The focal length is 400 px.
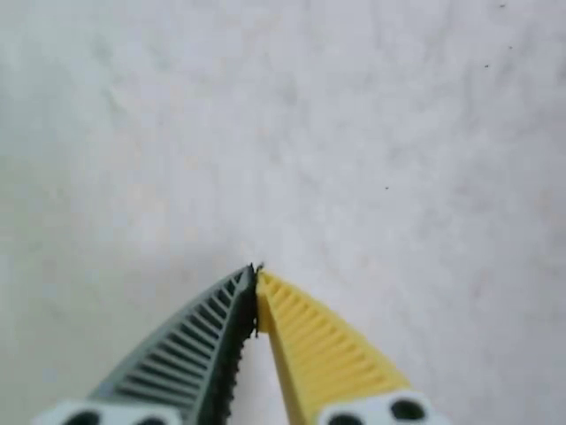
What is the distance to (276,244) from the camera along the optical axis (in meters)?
0.142

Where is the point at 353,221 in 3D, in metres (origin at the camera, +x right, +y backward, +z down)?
(0.024, -0.141, 0.003)

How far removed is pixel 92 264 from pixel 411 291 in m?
0.113

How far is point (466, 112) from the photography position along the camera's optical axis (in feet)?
0.474

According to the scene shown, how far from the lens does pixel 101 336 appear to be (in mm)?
141

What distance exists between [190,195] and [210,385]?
7.8cm

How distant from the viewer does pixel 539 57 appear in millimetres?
146

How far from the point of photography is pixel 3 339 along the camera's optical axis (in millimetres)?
143

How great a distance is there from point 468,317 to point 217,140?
0.107 metres

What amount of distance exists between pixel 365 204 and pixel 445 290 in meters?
0.039

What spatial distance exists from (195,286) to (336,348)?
2.52 inches

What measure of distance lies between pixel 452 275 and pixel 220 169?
0.090 m

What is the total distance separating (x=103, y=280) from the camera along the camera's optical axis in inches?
5.66

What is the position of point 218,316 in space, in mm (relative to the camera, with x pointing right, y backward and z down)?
(-17, -105, 27)

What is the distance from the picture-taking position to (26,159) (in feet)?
0.501

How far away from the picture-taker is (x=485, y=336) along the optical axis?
133 mm

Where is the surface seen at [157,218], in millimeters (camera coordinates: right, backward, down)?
(-46, -146, 1)

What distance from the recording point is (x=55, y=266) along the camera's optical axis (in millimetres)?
146
